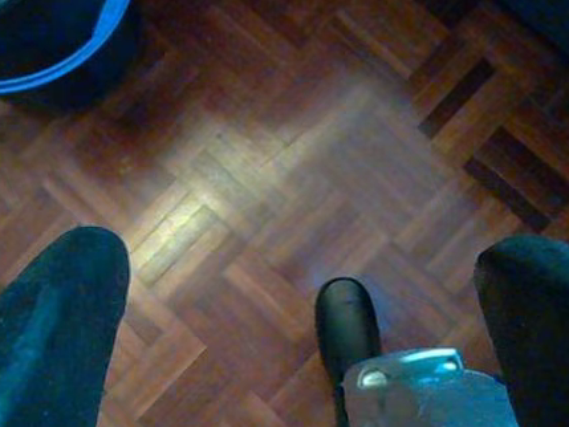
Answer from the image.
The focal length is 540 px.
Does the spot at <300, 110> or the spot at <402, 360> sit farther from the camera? The spot at <300, 110>
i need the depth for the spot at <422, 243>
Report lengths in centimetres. Roughly 66.2 centimetres
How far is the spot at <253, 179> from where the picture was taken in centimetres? Roughly 67.2 centimetres
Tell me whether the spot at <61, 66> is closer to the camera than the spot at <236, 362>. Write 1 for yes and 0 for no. 1
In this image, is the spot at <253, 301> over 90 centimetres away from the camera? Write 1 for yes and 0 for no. 0
